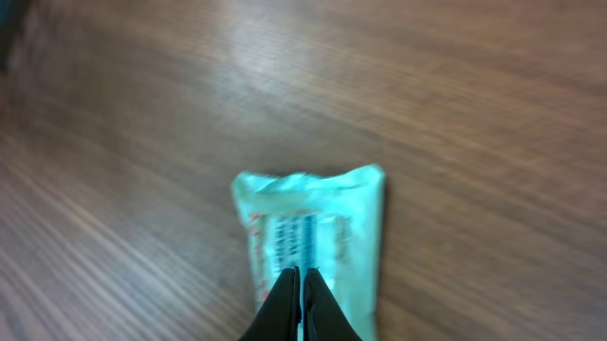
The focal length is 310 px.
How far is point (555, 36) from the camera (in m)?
0.15
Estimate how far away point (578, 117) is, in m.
0.14
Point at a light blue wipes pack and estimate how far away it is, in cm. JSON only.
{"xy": [310, 214], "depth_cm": 16.9}
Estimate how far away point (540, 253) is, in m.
0.14
